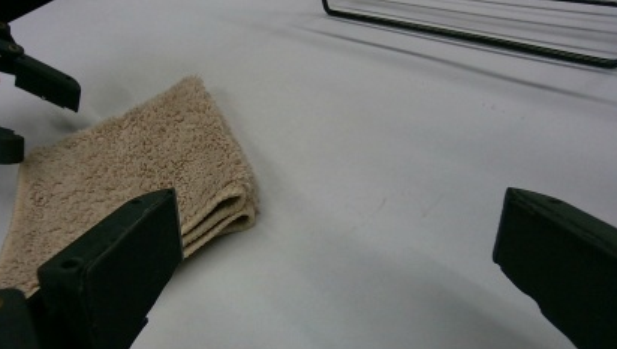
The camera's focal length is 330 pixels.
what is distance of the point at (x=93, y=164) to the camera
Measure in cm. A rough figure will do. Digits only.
20
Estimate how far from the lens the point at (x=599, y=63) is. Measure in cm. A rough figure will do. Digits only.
17
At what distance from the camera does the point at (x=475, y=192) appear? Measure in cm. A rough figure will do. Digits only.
15
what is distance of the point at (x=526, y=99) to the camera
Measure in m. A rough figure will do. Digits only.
0.17
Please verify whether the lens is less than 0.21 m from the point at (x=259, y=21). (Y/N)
N
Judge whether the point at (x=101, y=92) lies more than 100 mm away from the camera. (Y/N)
Y
